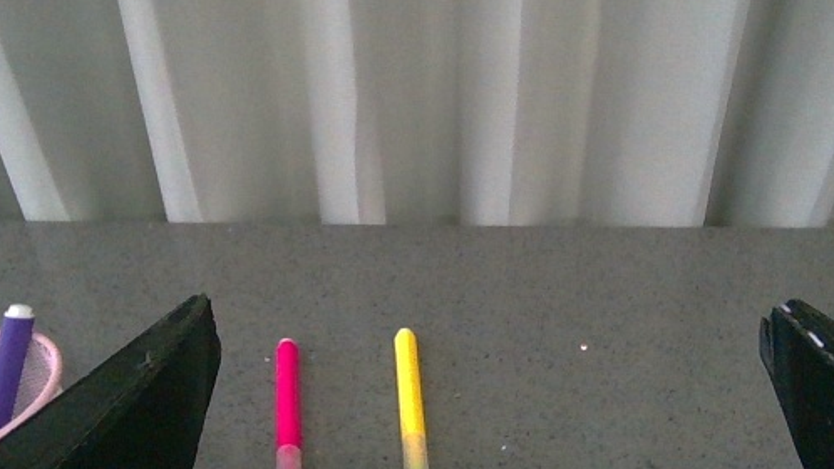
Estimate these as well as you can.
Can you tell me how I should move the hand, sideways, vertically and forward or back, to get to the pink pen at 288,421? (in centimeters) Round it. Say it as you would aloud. Ten centimetres to the left, then twenty-nine centimetres down, then twenty-two centimetres forward.
